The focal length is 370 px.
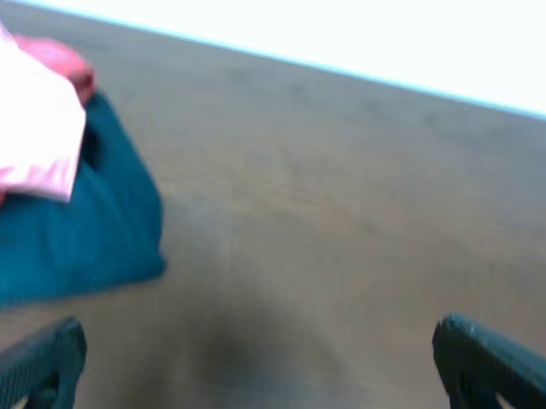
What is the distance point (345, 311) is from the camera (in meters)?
0.286

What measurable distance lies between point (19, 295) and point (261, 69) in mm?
432

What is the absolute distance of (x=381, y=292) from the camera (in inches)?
12.09

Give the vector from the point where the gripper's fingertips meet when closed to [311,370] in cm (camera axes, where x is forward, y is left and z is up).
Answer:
(15.3, -3.0, -7.8)

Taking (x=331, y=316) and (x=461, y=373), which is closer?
(x=461, y=373)

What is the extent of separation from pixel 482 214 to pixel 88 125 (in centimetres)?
41.0

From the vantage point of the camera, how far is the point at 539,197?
0.463 metres

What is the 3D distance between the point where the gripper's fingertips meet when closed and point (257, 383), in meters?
0.162

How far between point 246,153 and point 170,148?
79mm

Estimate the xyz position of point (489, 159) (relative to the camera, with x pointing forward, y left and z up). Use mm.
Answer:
(498, -288, 60)

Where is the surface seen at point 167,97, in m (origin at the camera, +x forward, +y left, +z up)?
(0.436, 0.126, 0.128)

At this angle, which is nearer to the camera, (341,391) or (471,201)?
(341,391)

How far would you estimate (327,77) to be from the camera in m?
0.564

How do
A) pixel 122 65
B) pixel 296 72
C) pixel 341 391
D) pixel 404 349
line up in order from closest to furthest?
pixel 341 391 < pixel 404 349 < pixel 122 65 < pixel 296 72

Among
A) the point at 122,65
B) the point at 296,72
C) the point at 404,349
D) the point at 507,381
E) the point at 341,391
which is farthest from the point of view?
the point at 296,72

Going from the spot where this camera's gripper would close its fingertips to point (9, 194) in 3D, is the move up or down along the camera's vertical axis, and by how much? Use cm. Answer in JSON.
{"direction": "up", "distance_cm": 4.0}

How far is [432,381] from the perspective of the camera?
0.865 feet

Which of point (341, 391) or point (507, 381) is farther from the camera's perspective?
point (341, 391)

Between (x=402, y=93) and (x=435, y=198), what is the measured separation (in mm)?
237

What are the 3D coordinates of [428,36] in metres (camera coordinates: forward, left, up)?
(0.557, -0.232, 0.251)

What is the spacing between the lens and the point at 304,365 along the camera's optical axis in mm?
250

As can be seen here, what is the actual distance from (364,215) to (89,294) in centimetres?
25.3

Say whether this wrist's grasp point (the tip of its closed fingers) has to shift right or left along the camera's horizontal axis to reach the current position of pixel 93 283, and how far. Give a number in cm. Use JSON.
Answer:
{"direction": "left", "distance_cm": 11.0}

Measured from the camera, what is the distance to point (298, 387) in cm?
23.9

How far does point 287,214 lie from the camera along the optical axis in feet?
1.133

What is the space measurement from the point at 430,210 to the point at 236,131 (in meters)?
0.228

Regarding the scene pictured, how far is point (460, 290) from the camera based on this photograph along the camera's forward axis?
32.8 centimetres
